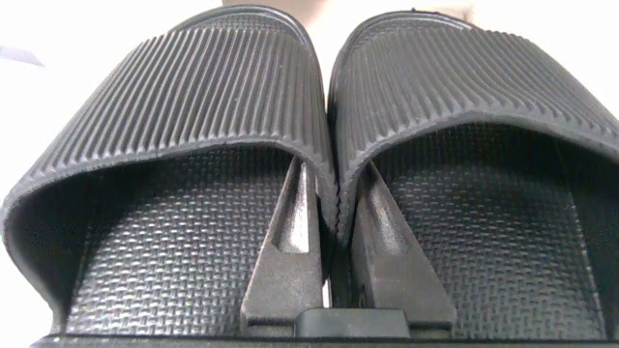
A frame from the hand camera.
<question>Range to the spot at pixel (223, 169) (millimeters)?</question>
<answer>Around 135 mm</answer>
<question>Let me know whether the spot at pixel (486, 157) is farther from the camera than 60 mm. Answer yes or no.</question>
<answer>Yes</answer>
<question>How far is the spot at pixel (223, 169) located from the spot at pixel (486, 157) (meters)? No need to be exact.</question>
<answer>Around 0.11 m</answer>
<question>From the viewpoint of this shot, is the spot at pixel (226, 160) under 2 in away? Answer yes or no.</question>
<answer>No</answer>
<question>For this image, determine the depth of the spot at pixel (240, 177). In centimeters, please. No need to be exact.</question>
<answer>Around 13 cm</answer>
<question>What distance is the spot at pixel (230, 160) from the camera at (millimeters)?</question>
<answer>Around 137 mm</answer>
